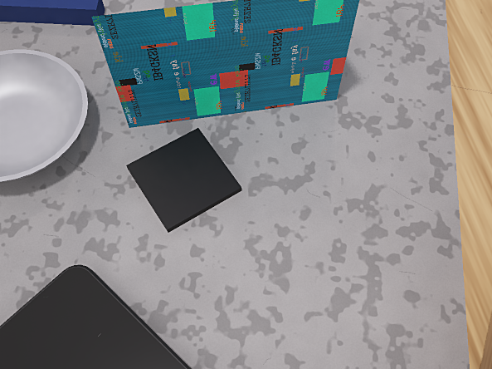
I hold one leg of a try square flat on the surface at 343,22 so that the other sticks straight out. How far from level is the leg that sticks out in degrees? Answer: 0
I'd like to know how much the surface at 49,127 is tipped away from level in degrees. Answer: 0
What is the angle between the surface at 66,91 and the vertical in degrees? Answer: 46
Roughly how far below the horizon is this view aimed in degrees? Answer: 62
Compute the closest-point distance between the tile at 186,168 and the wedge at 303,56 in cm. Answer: 1
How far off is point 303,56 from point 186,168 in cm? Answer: 9
